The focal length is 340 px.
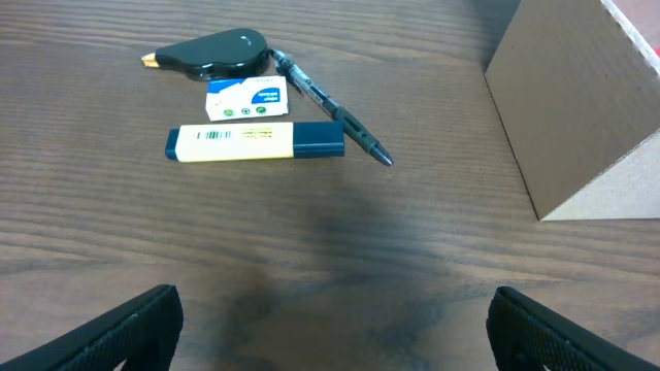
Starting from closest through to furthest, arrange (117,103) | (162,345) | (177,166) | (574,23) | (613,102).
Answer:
(162,345), (613,102), (574,23), (177,166), (117,103)

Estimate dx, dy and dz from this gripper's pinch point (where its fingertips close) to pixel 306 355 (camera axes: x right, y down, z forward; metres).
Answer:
(-0.012, 0.051, 0.072)

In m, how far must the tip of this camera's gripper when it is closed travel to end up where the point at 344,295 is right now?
0.091

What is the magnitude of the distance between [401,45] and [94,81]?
25.2cm

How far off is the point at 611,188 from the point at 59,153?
33.6cm

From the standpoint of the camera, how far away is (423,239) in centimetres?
20.0

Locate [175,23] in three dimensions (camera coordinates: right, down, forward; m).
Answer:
(-0.142, -0.147, 0.299)

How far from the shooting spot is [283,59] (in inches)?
10.37

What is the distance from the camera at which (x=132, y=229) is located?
0.198 meters

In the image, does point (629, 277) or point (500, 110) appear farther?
point (500, 110)

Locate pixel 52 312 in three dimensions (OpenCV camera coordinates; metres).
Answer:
(-0.147, 0.066, 0.173)

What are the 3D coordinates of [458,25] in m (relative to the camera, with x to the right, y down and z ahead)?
(0.117, -0.150, 0.309)

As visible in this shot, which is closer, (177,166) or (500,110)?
(177,166)

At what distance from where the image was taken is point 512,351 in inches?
3.30

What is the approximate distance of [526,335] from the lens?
78mm

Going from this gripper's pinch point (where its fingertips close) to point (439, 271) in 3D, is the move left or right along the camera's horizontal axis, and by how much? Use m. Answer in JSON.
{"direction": "right", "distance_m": 0.062}

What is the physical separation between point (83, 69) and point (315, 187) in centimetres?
21.7

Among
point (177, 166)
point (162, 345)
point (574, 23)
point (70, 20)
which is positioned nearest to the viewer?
point (162, 345)

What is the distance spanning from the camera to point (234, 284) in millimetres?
184

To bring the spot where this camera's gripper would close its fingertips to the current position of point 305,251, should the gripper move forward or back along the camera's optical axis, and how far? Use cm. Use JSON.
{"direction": "forward", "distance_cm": 9.9}

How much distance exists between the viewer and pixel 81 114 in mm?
242

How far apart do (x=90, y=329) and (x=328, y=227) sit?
0.144 meters

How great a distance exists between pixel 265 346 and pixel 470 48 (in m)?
0.283

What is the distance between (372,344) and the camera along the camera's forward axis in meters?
0.170

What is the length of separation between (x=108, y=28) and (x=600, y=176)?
380 millimetres

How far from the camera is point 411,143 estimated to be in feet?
0.777

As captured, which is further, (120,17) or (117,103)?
(120,17)
